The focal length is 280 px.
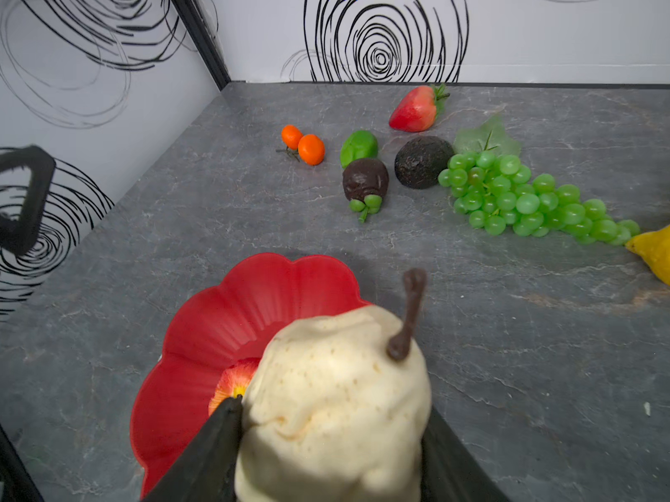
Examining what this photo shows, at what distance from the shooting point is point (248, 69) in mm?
699

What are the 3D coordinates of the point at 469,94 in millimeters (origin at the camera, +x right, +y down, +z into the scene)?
(213, -234, 458)

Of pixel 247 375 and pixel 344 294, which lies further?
pixel 344 294

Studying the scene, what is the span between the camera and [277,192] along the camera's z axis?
44.4 centimetres

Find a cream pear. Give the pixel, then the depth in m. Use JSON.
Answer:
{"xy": [320, 369], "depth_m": 0.072}

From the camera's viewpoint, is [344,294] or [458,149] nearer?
[344,294]

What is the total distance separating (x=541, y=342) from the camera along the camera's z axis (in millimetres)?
261

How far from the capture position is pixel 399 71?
1.791 feet

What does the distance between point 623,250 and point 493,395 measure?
189 millimetres

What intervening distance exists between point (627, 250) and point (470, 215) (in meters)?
0.14

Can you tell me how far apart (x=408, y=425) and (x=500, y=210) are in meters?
0.29

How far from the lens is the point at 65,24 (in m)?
0.46

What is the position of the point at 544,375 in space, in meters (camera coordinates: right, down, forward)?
(0.177, 0.099, 0.248)

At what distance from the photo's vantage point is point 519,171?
0.29 meters

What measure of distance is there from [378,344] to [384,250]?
276mm

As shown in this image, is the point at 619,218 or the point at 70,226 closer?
the point at 619,218

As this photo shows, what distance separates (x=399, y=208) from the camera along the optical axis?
374mm

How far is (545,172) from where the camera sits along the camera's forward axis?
1.155 feet
